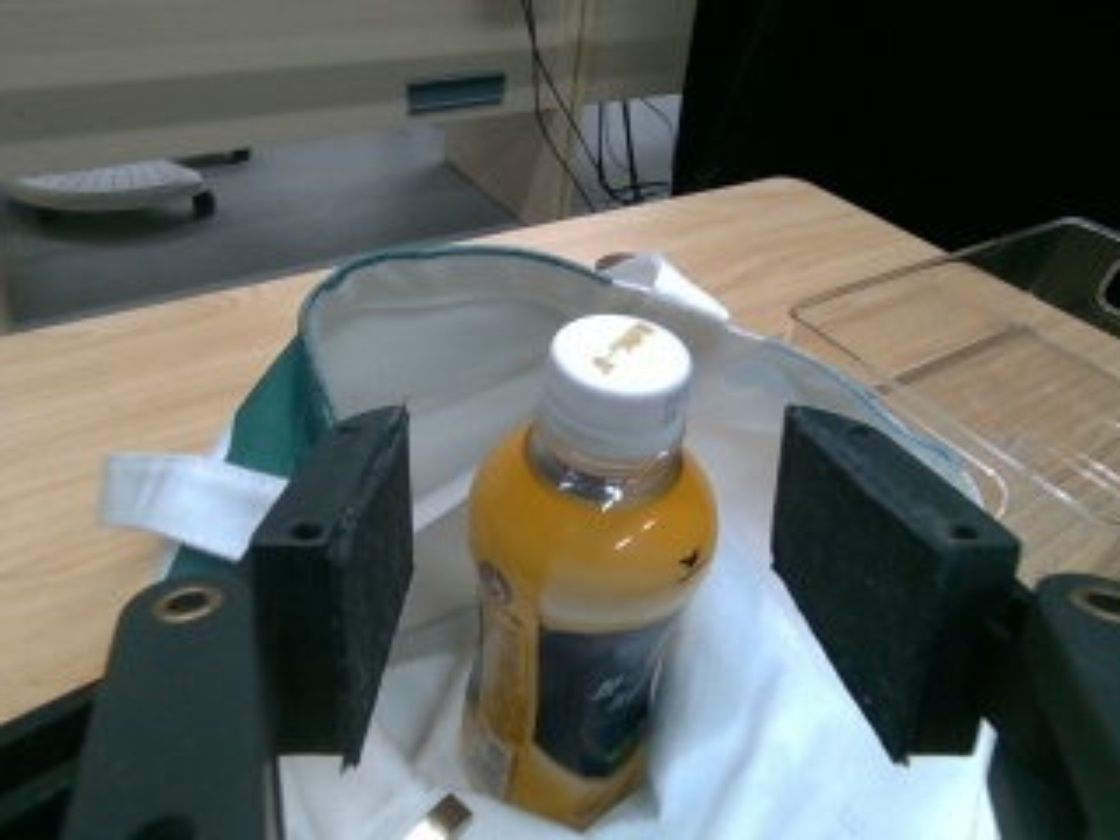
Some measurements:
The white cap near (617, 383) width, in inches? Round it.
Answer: Somewhere near 1 inch.
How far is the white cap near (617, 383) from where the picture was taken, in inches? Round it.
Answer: It's about 6 inches away.
